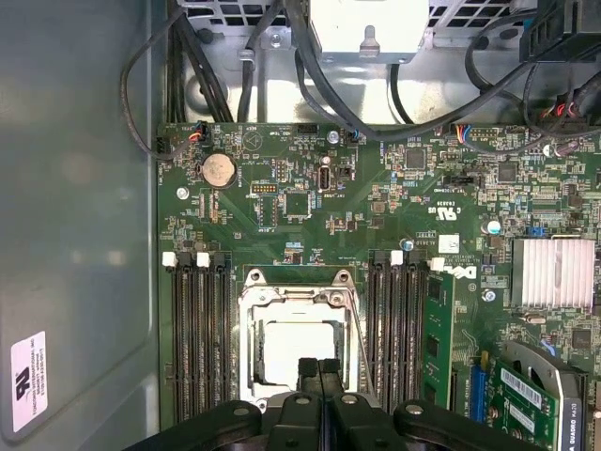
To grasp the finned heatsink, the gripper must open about 4.8 cm.
